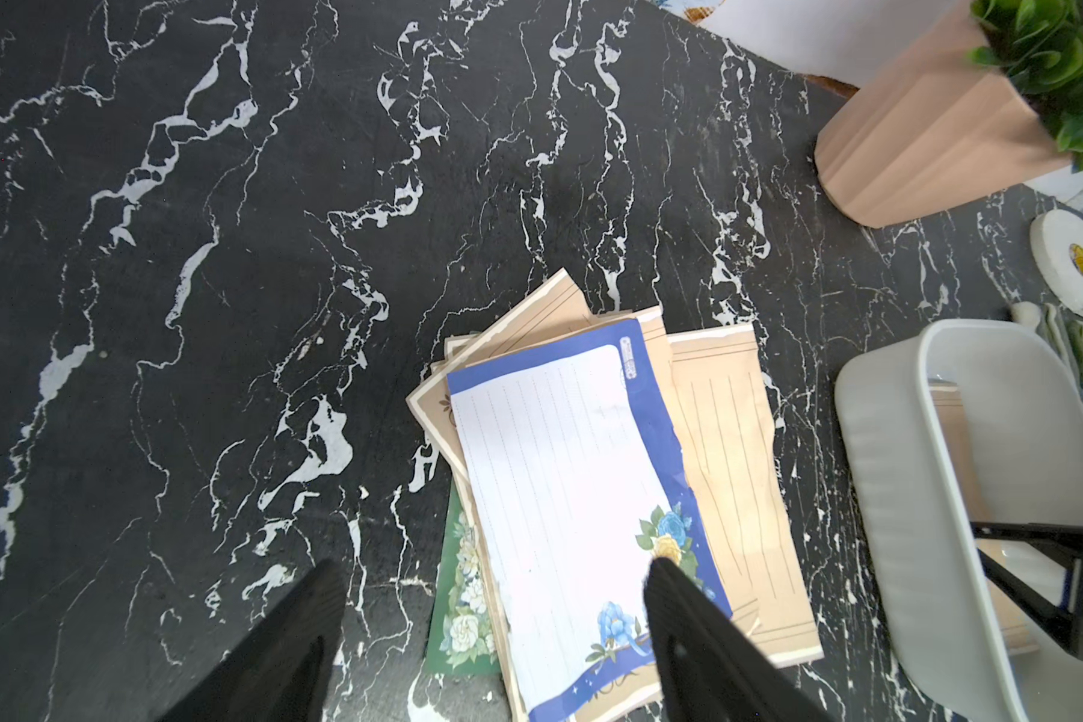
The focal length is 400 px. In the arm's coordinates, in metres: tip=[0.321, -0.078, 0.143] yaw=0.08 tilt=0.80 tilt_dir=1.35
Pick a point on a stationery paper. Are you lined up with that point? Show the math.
Stationery paper: pixel (571, 447)
Going straight down, the gripper lands at: (425, 523)
Error right in the image ≈ 0.076 m
Error up in the image ≈ 0.038 m
Image right, in the arm's axes = (cos(yaw), sin(yaw)) = (cos(0.08), sin(0.08)) = (0.997, 0.080)
Image up, in the arm's axes = (-sin(yaw), cos(yaw)) = (-0.080, 0.997)
Move = error right · image right + error up · image up = 0.076 · (0.997, 0.080) + 0.038 · (-0.080, 0.997) = (0.073, 0.044) m
Goal = tip + move = (0.321, -0.078) + (0.073, 0.044) = (0.394, -0.034) m
Distance to move = √(0.073² + 0.044²) = 0.085 m
Lined up (within 0.02 m)? 0.085 ≥ 0.02, so no
